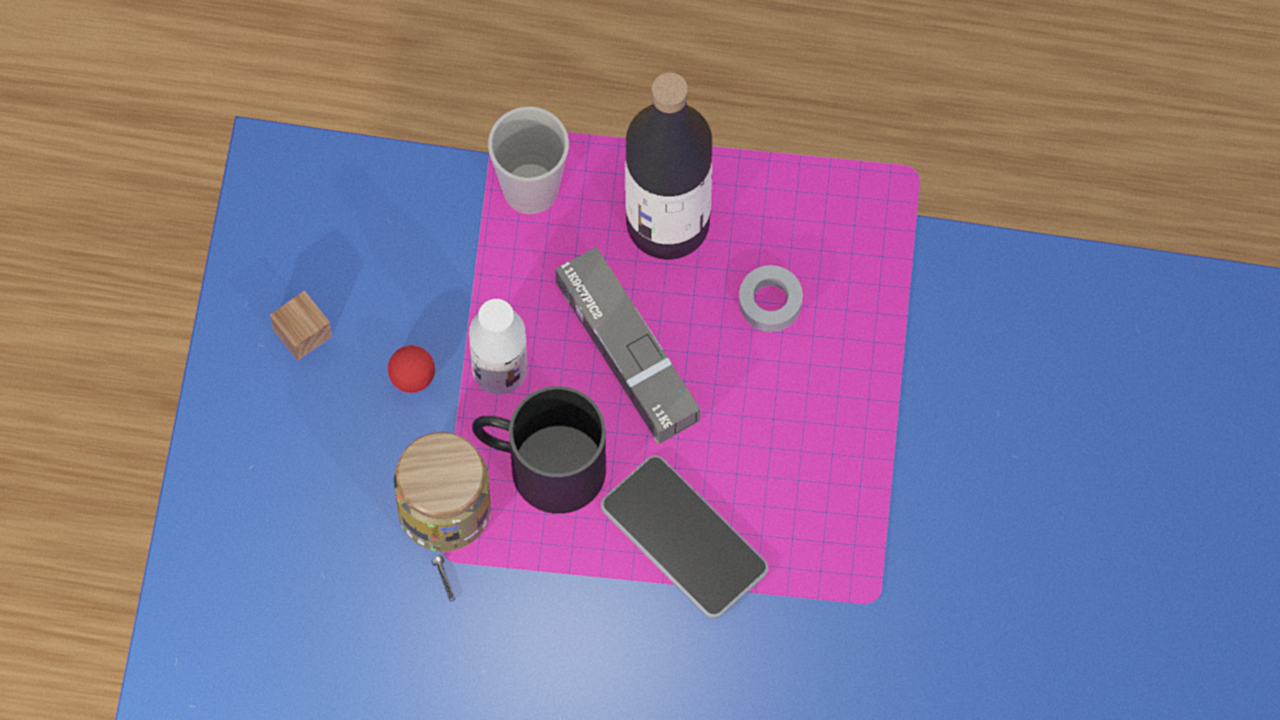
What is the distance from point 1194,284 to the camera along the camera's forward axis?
479.6 centimetres

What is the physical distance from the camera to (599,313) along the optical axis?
4.75m

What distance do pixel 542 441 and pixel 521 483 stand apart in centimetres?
6.5

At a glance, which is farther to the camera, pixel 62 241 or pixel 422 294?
pixel 62 241

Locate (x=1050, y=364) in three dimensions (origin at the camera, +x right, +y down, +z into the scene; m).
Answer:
(0.367, 0.004, 4.769)

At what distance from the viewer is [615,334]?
4.74m

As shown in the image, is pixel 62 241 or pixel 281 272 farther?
pixel 62 241

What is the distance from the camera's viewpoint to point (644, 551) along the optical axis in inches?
184.97

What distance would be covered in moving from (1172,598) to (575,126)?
1.13 metres

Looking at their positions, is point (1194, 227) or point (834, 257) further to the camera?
point (1194, 227)

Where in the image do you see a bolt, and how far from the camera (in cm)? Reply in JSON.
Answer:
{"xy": [443, 576], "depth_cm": 469.2}

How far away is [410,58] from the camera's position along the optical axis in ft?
18.38

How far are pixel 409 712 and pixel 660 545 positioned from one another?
0.27m

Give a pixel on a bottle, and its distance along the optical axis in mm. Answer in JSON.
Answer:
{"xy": [668, 173], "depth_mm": 4621}

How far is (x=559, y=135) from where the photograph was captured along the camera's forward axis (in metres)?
4.75

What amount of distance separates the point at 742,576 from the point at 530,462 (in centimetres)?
21.6

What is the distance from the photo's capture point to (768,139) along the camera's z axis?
557.0cm

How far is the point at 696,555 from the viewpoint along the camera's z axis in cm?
469.6

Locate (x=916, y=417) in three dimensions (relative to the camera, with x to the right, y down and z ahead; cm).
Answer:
(24.6, 5.1, 475.2)
